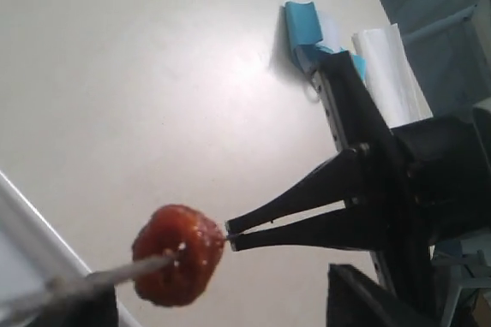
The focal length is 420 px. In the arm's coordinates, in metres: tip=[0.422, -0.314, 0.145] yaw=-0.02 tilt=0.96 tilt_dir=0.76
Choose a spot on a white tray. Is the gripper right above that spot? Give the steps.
White tray: at (2, 248)
Spot straight below the gripper: (192, 298)
Gap right in the image: about -0.005 m
Gap up in the image: about 0.026 m
Image right, in the arm's axes = (cos(yaw), sin(yaw)) = (cos(-0.02), sin(-0.02)) = (1.000, -0.020)
Image up, in the arm's axes = (-sin(yaw), cos(yaw)) = (0.020, 1.000)
Move = gap right * image right + gap up * image up = -0.005 * (1.000, -0.020) + 0.026 * (0.020, 1.000) = (-0.004, 0.026) m
Target = tip + move = (0.422, -0.314) + (-0.004, 0.026) = (0.418, -0.288) m
Length of the move = sqrt((-0.004)^2 + 0.026^2) = 0.026 m
Lined up (within 0.02 m)? 0.026 >= 0.02, so no
